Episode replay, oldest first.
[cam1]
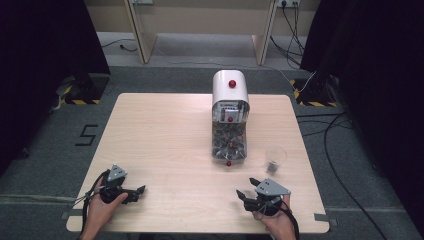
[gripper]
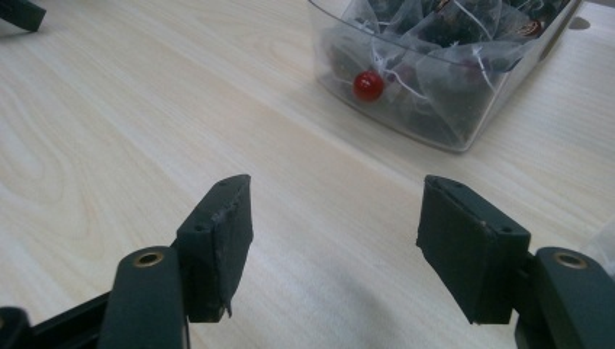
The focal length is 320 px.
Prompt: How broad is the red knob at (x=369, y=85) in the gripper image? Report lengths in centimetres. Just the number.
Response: 1.6

